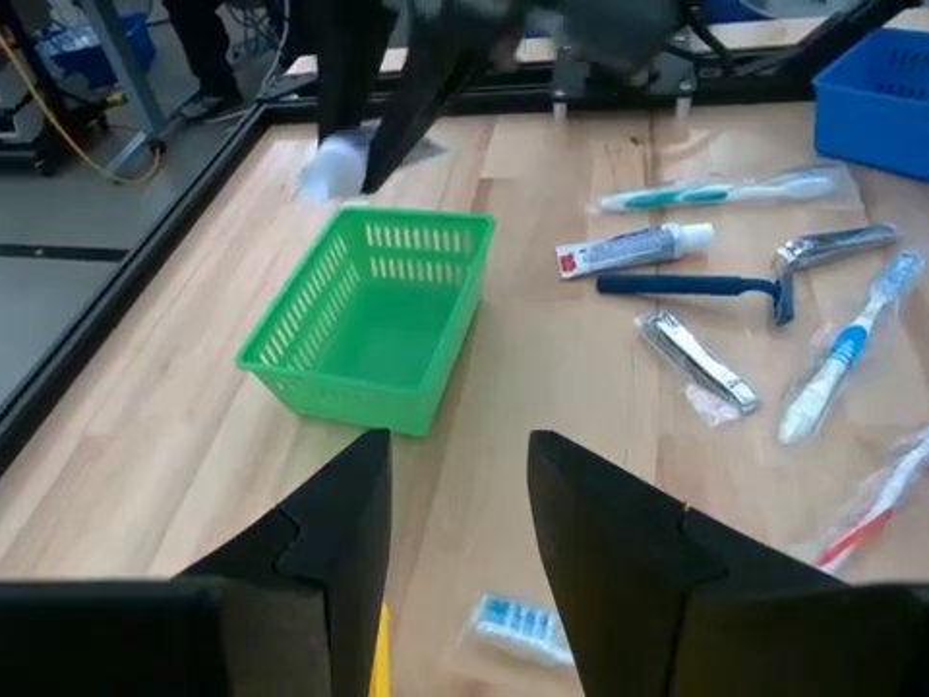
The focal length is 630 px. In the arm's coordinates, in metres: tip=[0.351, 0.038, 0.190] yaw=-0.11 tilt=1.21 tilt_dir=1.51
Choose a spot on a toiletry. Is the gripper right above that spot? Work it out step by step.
Toiletry: at (653, 244)
Where the gripper would land: below the image
Error right in the image ≈ 0.135 m
Error up in the image ≈ 0.296 m
Image right, in the arm's axes = (cos(yaw), sin(yaw)) = (cos(-0.11), sin(-0.11)) = (0.994, -0.110)
Image up, in the arm's axes = (-sin(yaw), cos(yaw)) = (0.110, 0.994)
Move = error right × image right + error up × image up = 0.135 × (0.994, -0.110) + 0.296 × (0.110, 0.994) = (0.167, 0.279) m
Target = tip + move = (0.351, 0.038) + (0.167, 0.279) = (0.518, 0.317) m
Distance to move = √(0.167² + 0.279²) = 0.325 m
Lined up (within 0.02 m)? 0.325 ≥ 0.02, so no
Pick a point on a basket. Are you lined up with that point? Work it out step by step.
Basket: at (351, 349)
Where the gripper would land: below the image
Error right in the image ≈ -0.072 m
Error up in the image ≈ 0.245 m
Image right, in the arm's axes = (cos(yaw), sin(yaw)) = (cos(-0.11), sin(-0.11)) = (0.994, -0.110)
Image up, in the arm's axes = (-sin(yaw), cos(yaw)) = (0.110, 0.994)
Move = error right × image right + error up × image up = -0.072 × (0.994, -0.110) + 0.245 × (0.110, 0.994) = (-0.045, 0.251) m
Target = tip + move = (0.351, 0.038) + (-0.045, 0.251) = (0.306, 0.289) m
Distance to move = √((-0.045)² + 0.251²) = 0.255 m
Lined up (within 0.02 m)? 0.255 ≥ 0.02, so no
